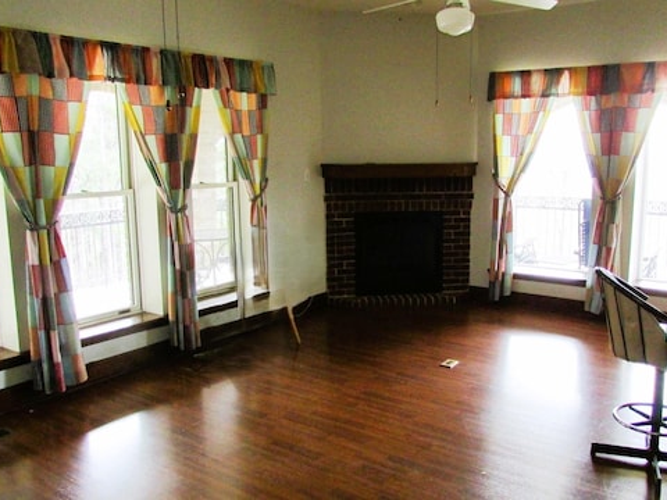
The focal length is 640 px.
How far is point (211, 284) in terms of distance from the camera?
539cm

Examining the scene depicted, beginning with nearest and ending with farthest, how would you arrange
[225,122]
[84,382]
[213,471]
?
[213,471], [84,382], [225,122]

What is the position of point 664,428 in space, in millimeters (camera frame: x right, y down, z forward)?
(1795, 968, 3347)

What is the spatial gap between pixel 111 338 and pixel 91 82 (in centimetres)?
169

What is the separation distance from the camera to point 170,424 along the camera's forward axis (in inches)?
147

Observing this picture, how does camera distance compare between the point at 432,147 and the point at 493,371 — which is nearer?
the point at 493,371

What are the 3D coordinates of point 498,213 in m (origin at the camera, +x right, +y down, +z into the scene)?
(1.59, -0.36, 6.07)

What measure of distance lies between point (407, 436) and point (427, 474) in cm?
40

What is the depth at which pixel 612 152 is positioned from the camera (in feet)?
17.6

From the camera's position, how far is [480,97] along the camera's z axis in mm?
6038

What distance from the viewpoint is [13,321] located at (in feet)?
13.1

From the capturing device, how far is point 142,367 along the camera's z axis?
15.3 ft

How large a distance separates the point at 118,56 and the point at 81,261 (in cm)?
140

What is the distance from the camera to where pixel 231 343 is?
5.21 m

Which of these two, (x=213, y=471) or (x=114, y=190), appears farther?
(x=114, y=190)

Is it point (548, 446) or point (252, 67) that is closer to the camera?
point (548, 446)

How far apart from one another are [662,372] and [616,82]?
3095 millimetres

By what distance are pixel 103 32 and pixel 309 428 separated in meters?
2.79

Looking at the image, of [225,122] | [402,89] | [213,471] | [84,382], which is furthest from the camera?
[402,89]

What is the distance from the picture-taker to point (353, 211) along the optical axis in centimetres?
620

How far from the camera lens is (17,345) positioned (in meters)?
4.00

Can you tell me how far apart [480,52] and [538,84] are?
677mm

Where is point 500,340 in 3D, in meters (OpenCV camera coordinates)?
(1.35, 0.73, 5.07)
